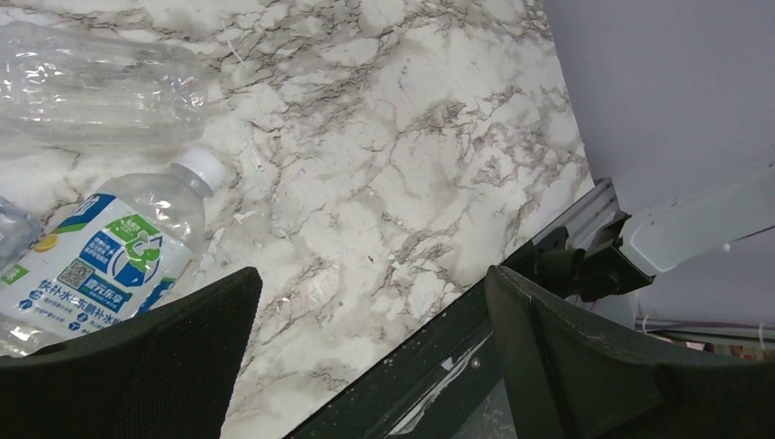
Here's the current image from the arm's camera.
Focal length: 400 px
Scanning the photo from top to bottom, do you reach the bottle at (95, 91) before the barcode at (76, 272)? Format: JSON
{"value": "yes"}
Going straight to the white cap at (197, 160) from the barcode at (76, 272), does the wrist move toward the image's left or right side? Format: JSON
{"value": "right"}
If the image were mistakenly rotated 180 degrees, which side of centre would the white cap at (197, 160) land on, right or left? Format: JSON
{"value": "right"}
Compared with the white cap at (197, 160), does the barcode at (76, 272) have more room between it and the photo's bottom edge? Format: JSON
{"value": "no"}
